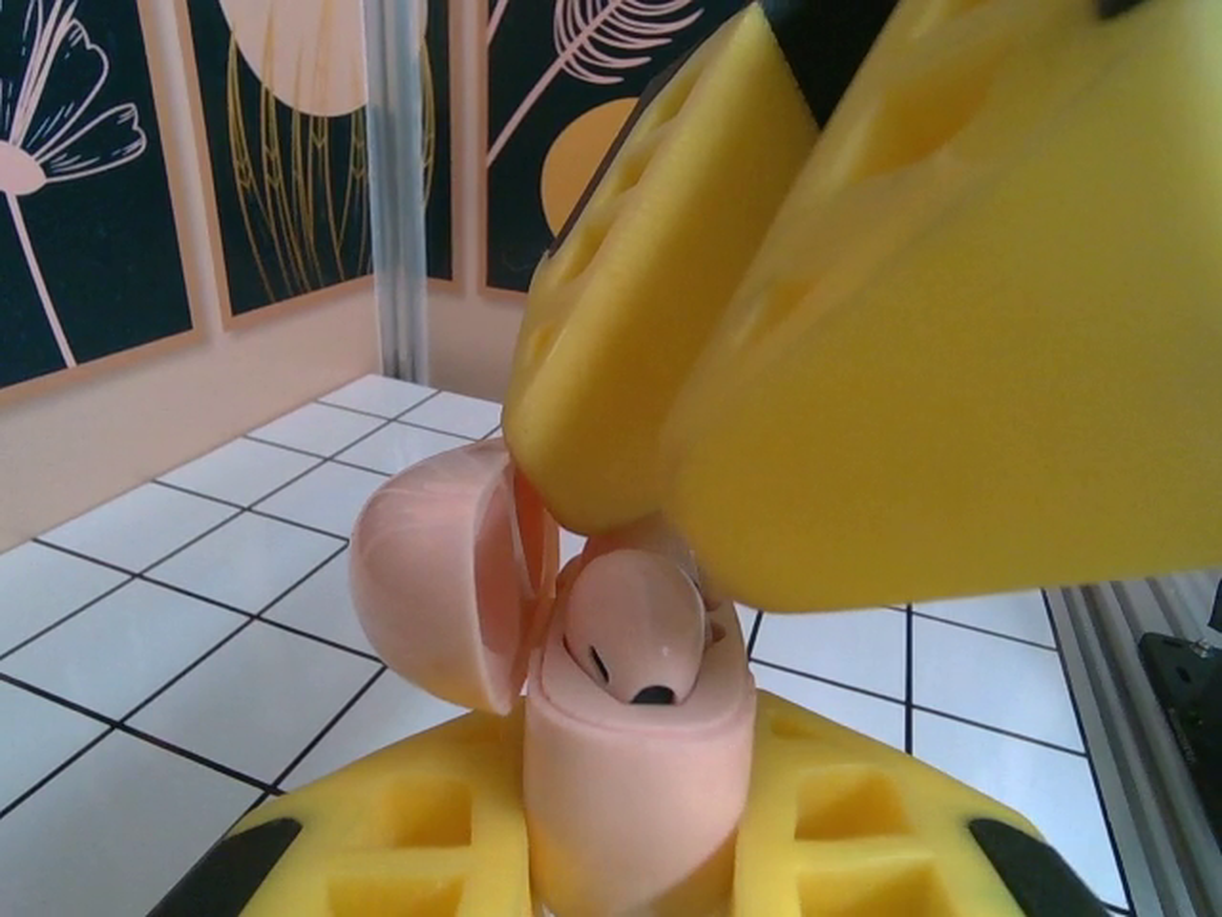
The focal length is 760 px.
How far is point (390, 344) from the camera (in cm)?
88.7
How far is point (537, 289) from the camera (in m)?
0.10
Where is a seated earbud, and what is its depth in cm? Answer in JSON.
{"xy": [634, 610], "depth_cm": 6.6}
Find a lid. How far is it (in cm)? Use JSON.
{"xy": [455, 539], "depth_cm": 6.3}
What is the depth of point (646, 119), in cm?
9.9
